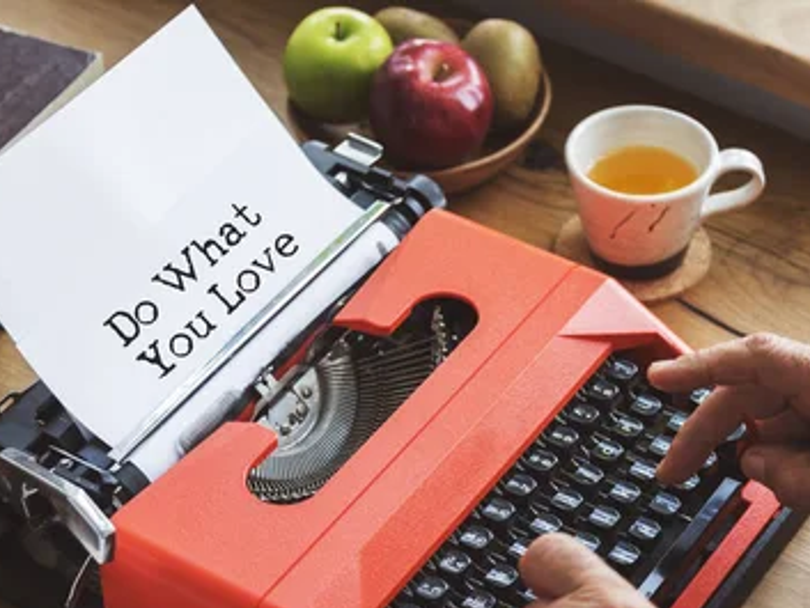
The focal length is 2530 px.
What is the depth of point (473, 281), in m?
1.360
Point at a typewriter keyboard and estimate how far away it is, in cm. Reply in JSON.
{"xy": [535, 503], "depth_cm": 129.4}
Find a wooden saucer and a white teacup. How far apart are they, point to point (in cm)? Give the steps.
Wooden saucer: pixel (641, 287), depth: about 146.5 cm
White teacup: pixel (657, 212), depth: about 142.3 cm
Gap across the image: about 4.0 cm
Depth gap = 146.5 - 142.3 = 4.2 cm
Total distance = sqrt(gap across the image^2 + depth gap^2) = sqrt(4.0^2 + 4.2^2) = 5.8 cm
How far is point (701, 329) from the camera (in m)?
1.453
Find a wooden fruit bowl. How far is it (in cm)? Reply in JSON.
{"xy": [453, 175], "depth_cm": 149.7}
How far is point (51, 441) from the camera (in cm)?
125.6
